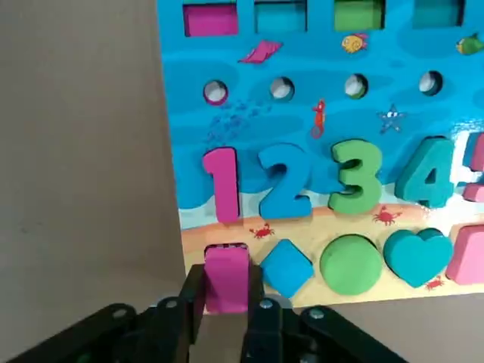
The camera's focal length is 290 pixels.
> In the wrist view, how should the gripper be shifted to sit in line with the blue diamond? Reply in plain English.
The offset is 3.3 cm right and 0.4 cm up.
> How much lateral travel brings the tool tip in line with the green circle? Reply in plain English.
6.8 cm right.
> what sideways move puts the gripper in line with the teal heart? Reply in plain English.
That's 10.7 cm right.
